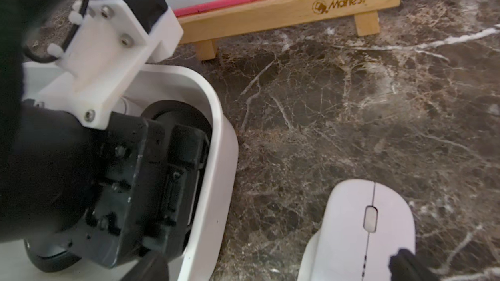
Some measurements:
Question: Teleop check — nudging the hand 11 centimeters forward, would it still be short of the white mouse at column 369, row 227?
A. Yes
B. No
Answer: B

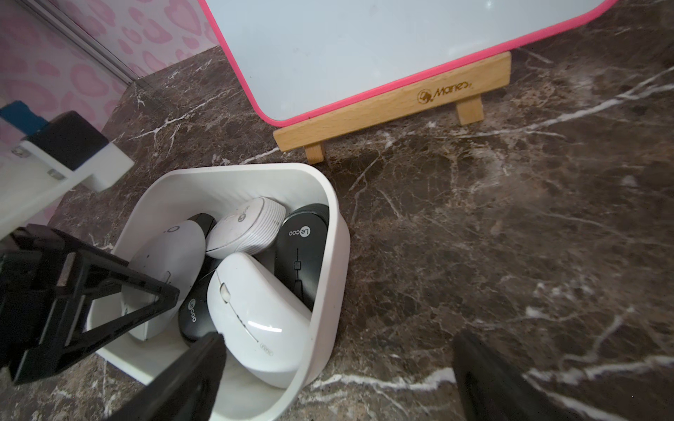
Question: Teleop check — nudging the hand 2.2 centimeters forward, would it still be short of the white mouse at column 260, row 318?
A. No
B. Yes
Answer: B

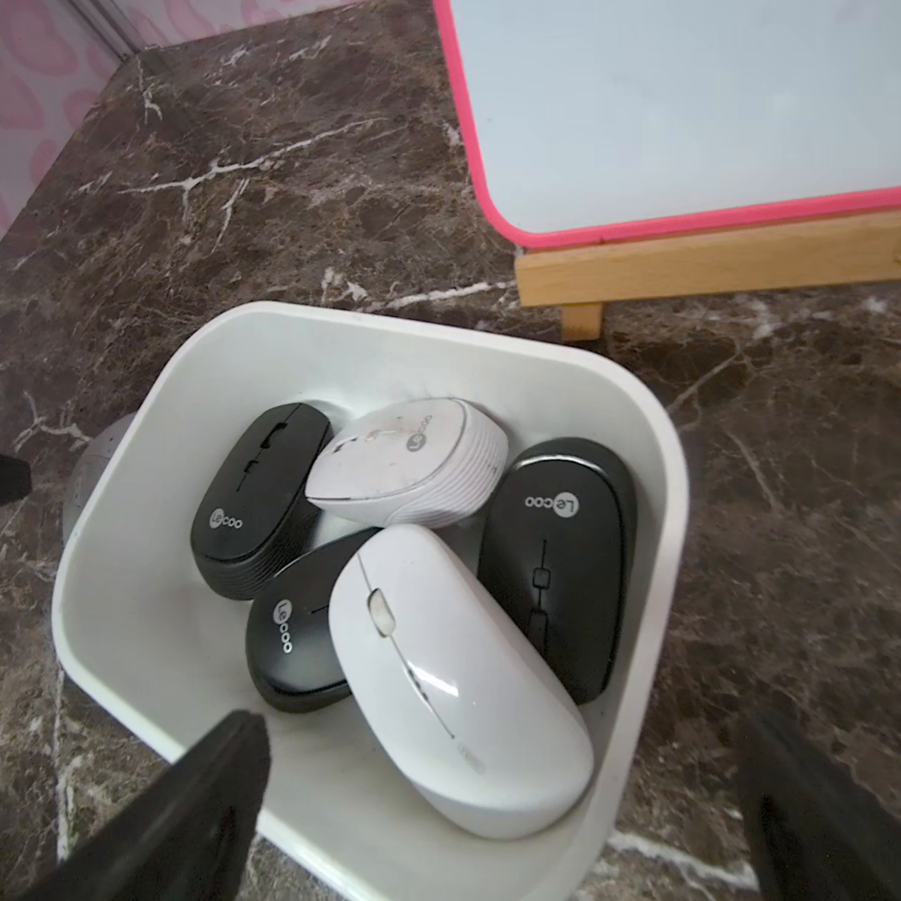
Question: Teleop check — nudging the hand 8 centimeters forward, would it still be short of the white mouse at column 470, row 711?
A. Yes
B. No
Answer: B

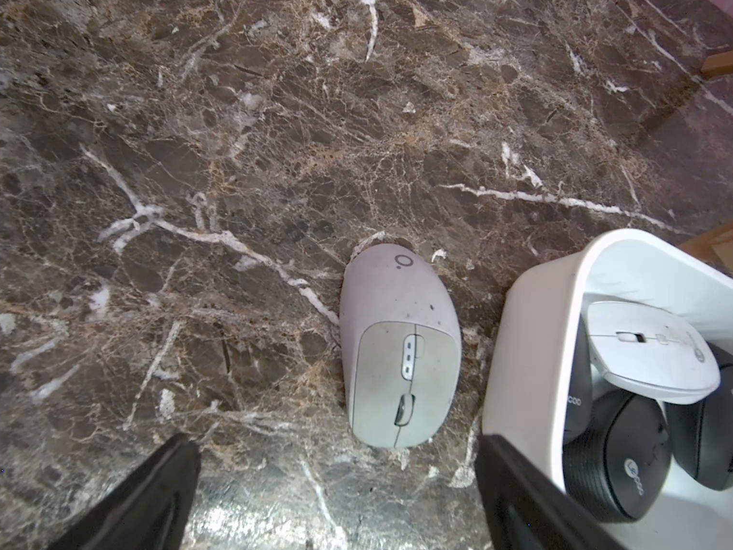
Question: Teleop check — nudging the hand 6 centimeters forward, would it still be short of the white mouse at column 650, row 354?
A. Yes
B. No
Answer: A

